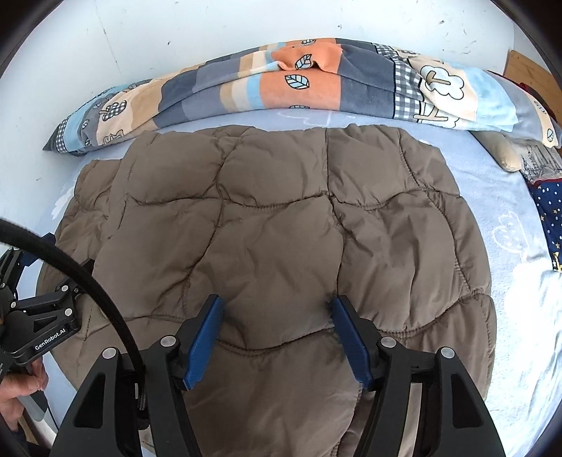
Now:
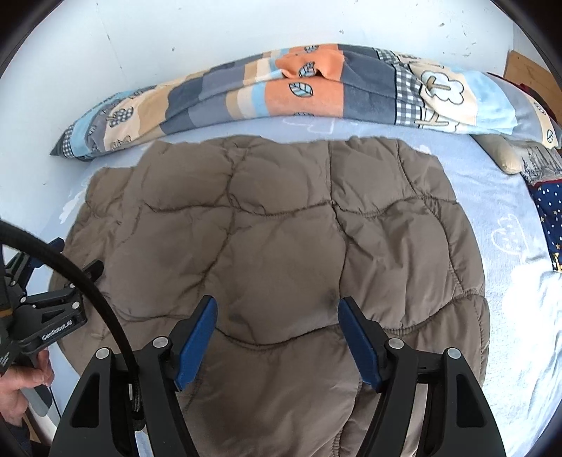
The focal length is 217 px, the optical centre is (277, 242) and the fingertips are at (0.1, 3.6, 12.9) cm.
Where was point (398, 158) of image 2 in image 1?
[400, 148]
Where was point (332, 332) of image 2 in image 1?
[329, 336]
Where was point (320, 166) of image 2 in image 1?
[317, 154]
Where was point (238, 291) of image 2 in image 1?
[229, 290]
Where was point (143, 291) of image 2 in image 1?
[128, 289]
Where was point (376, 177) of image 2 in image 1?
[376, 167]
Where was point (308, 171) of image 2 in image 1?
[304, 160]
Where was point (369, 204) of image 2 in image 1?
[369, 196]
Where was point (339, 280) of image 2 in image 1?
[337, 278]
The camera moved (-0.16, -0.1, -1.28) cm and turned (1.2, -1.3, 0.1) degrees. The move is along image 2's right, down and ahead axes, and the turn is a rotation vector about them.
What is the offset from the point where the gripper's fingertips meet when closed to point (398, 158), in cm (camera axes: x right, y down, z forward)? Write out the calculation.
Same point in image 1: (400, 148)
Lens distortion: too large to triangulate
Depth by eye: about 16.6 cm
Right of the camera: about 11.2 cm
Down from the camera: about -7.7 cm
From the fingertips = (right, down, depth) - fingertips = (11.2, -7.7, 16.6) - (0.1, 3.6, 12.9) = (11.1, -11.3, 3.7) cm
Would the fingertips close on that exact spot? no
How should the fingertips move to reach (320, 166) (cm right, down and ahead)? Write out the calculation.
Same point in image 1: (317, 154)
Lens distortion: small
Corrected for the turn = (317, 154) rotated by (-1.2, 1.3, -0.1) degrees = (322, 159)
Parallax in y = 159 - 166 = -7 px, too small to triangulate
Depth by eye: about 17.8 cm
Right of the camera: about 3.8 cm
Down from the camera: about -6.7 cm
From the fingertips = (right, down, depth) - fingertips = (3.8, -6.7, 17.8) - (0.1, 3.6, 12.9) = (3.7, -10.3, 4.9) cm
Would the fingertips close on that exact spot? no
